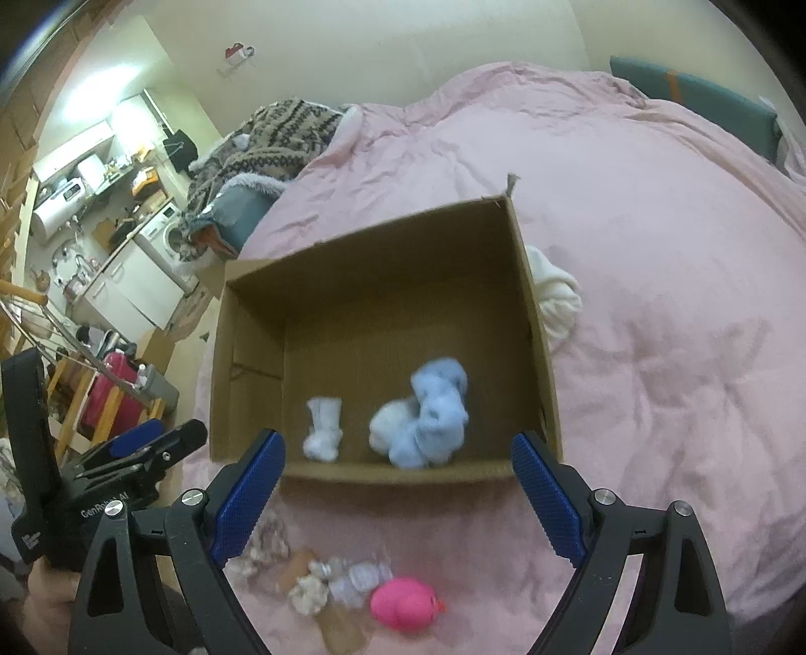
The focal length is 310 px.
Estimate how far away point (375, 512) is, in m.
0.244
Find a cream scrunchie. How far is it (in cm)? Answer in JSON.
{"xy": [309, 593], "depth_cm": 18.2}
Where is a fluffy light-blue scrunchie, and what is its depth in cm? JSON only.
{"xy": [428, 418], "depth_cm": 20.2}
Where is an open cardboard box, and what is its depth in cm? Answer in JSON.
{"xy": [373, 252], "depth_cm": 25.9}
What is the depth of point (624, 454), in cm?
18.7
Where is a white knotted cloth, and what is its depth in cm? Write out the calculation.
Position in the image: (324, 426)
Endpoints: (309, 427), (342, 430)
Size in the image = √((342 - 309)² + (430 - 427)²) = 33 px
True size ≈ 3.3 cm
Depth = focal length × true size / size in the image = 310 × 3.3 / 33 = 31.0 cm
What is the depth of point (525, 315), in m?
0.261
